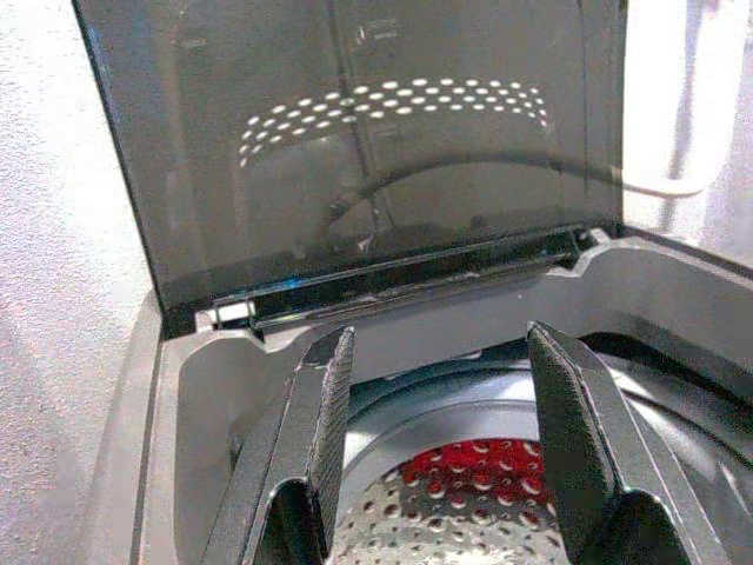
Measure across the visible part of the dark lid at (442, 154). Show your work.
True size ≈ 43.0 cm
Endpoints: (120, 154), (620, 154)
Size in pixels = 620 − 120 = 500 px
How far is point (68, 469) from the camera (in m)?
0.467
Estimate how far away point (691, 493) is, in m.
0.063
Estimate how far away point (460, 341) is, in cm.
44.1
